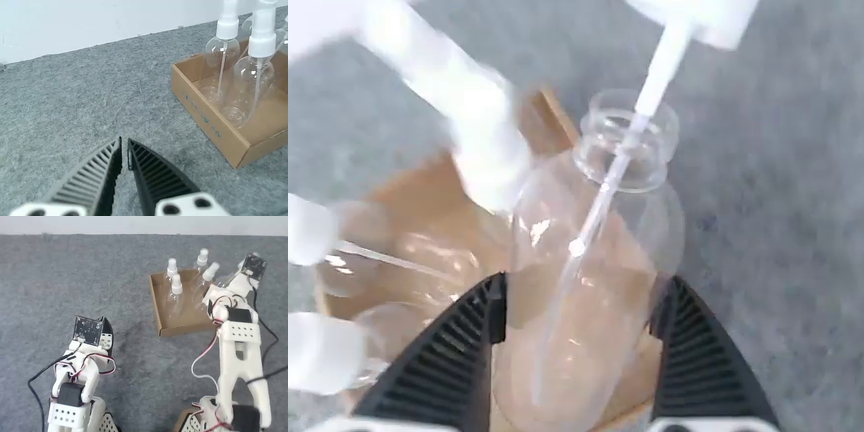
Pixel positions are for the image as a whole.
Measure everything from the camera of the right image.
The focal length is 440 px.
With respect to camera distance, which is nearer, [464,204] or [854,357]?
[854,357]

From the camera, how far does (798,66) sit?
0.790 feet

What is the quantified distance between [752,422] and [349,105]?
378mm

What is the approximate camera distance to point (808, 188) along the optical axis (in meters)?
0.217

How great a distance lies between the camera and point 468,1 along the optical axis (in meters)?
0.356

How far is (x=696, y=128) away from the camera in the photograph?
0.818ft

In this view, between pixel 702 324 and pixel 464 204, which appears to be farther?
pixel 464 204

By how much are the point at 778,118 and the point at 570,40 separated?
153 millimetres

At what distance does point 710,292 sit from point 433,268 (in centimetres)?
17.1

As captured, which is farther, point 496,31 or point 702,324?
point 496,31

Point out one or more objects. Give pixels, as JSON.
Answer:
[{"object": "clear plastic bottle", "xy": [594, 218]}]

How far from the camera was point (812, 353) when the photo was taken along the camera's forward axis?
19.9 cm

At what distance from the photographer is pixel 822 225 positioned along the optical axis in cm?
21.0

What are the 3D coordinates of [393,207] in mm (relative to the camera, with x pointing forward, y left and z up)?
(269, 109, 5)

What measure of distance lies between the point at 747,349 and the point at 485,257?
0.158 meters

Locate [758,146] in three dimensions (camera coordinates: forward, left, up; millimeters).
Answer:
(234, -96, 37)

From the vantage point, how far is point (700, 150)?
0.243m

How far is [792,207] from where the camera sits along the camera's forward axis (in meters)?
0.217
